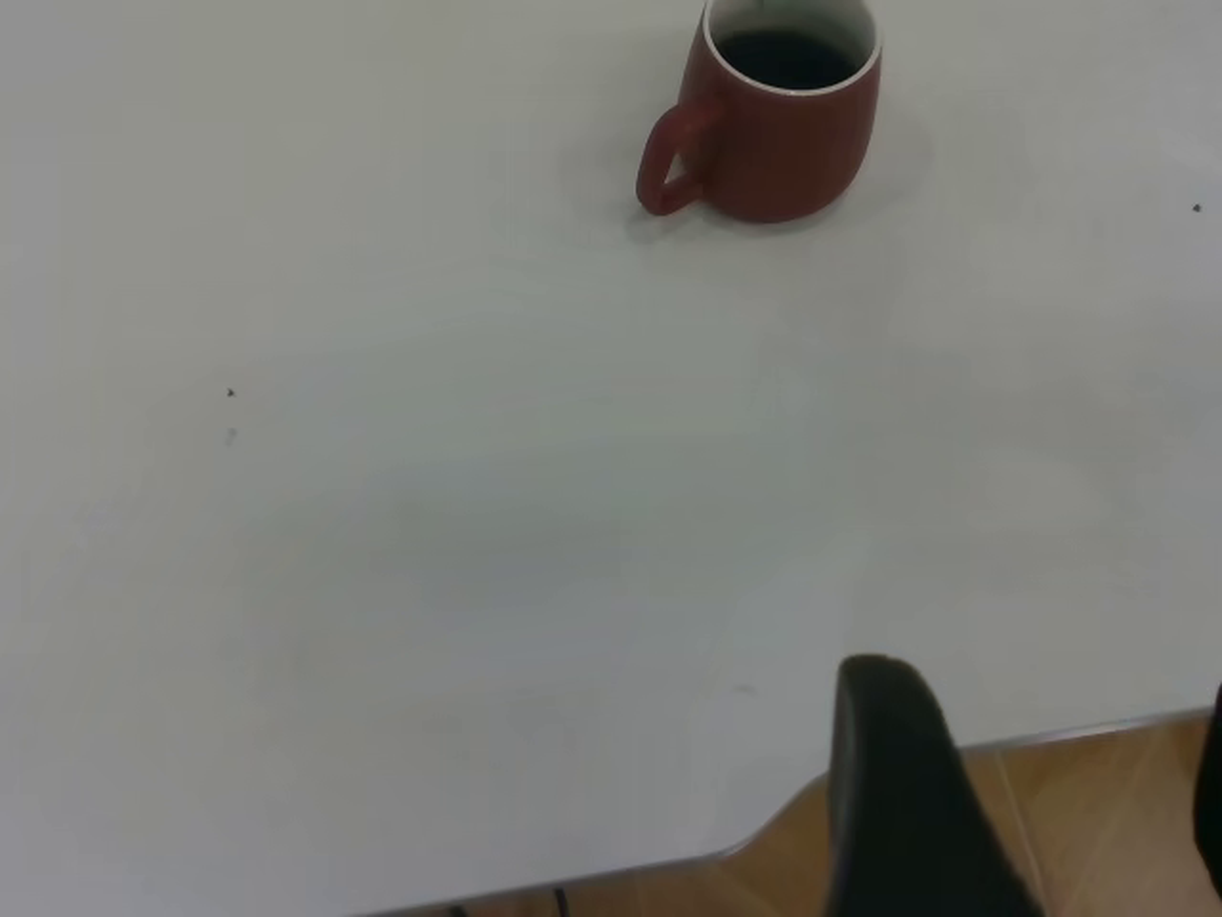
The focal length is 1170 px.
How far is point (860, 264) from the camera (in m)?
0.575
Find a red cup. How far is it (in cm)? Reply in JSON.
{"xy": [781, 117], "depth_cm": 50.8}
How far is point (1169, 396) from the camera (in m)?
0.543
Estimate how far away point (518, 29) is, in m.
0.643
